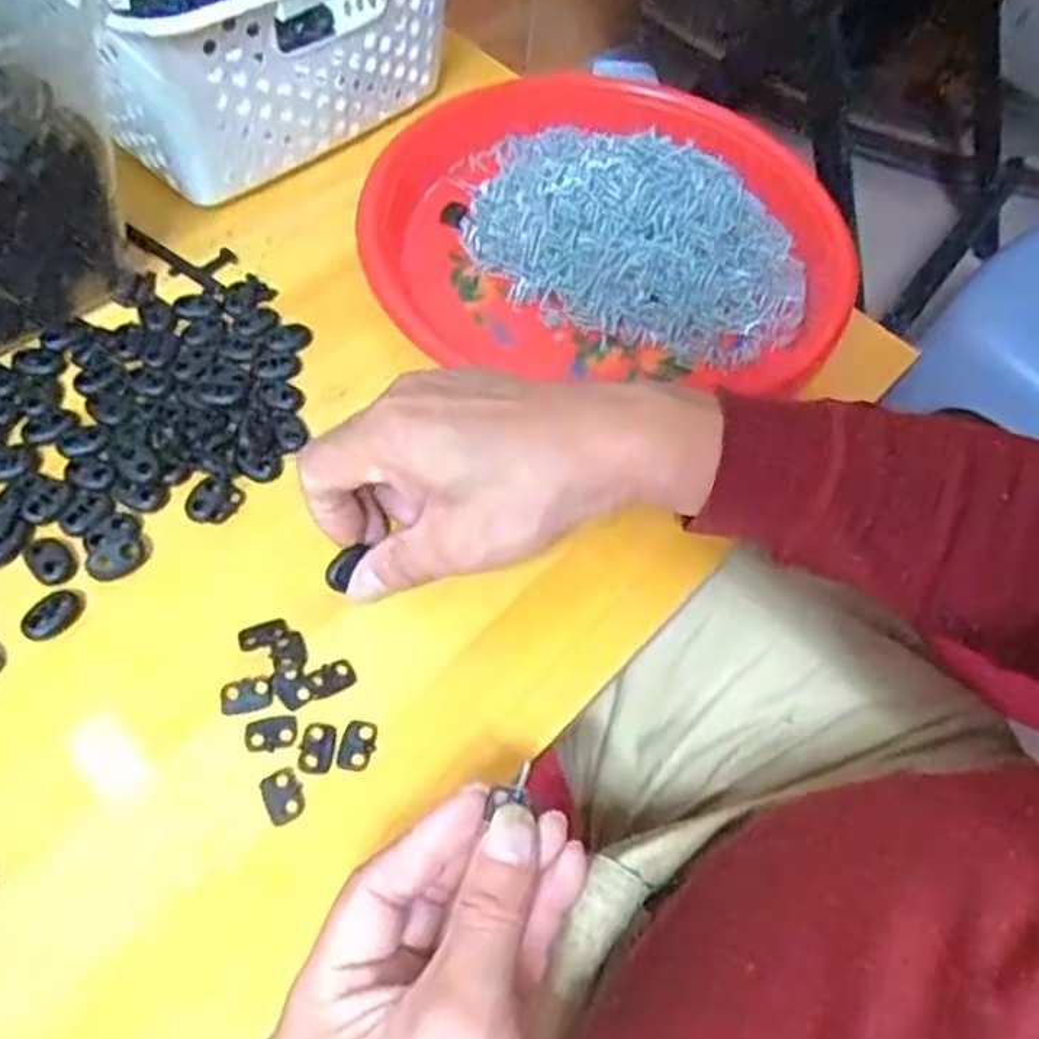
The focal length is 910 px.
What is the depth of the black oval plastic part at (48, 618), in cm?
35.4
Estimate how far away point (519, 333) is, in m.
0.48
